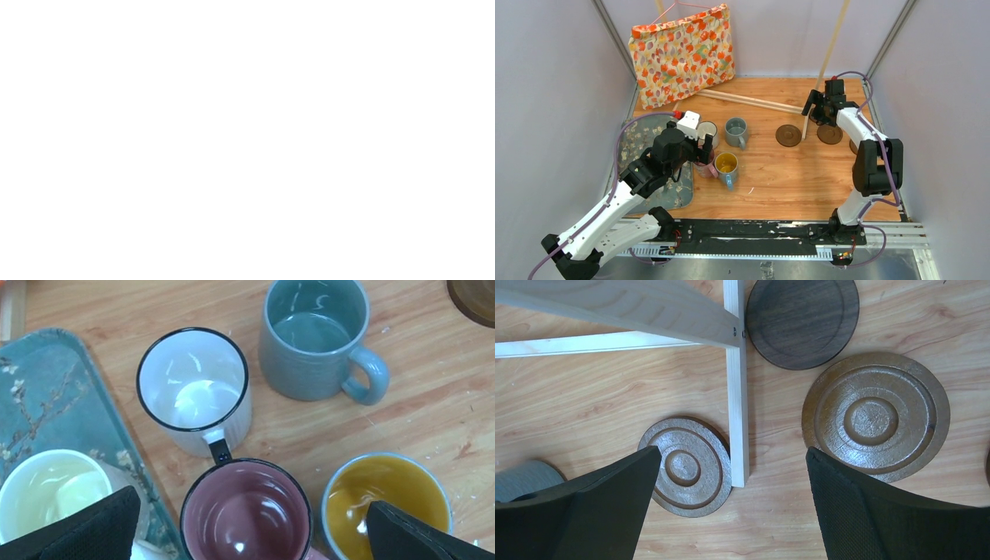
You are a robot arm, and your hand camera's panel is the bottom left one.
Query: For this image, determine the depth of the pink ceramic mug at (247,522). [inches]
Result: Estimated at 14in.
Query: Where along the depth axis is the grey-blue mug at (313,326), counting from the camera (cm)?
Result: Maybe 43cm.
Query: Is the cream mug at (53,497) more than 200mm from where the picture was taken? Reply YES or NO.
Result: YES.
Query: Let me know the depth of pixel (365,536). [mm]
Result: Pixel (365,536) sits about 349mm away.
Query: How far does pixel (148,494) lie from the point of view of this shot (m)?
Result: Roughly 0.38m.
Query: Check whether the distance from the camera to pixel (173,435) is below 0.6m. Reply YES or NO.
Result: YES.
